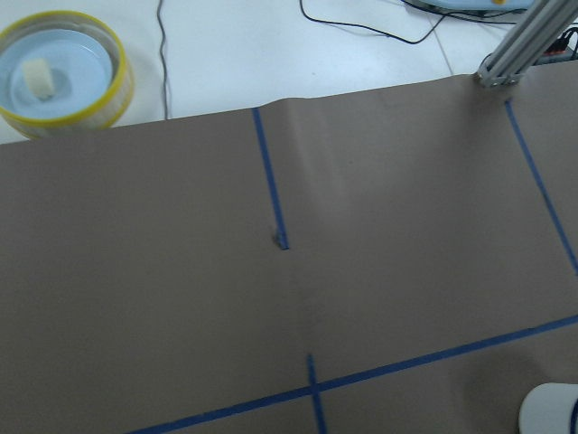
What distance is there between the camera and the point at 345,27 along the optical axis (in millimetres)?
834

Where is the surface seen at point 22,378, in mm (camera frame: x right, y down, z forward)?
(-315, 187, 492)

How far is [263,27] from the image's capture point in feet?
2.698

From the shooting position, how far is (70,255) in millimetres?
545

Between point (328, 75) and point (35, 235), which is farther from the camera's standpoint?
point (328, 75)

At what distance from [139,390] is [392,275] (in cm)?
34.7

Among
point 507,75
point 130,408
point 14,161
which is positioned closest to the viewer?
point 130,408

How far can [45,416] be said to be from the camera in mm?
480

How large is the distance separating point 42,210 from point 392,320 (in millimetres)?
486

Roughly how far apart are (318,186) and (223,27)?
0.424m

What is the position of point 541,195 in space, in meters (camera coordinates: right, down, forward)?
(0.373, -0.035, 0.621)

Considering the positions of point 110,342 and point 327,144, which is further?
point 327,144

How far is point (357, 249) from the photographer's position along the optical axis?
57.4cm

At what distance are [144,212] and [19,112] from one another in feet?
0.834

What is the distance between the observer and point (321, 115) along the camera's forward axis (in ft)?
2.113

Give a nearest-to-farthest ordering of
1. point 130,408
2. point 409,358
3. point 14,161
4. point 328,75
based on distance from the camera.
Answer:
point 130,408 < point 409,358 < point 14,161 < point 328,75

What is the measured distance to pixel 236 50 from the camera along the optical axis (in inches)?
31.43

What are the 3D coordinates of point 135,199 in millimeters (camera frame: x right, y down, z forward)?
(-212, -28, 577)

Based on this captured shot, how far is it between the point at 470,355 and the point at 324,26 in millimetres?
650

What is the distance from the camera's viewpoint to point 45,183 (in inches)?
22.68

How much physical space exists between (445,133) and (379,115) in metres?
0.105

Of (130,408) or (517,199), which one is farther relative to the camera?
(517,199)

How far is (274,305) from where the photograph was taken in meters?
0.540
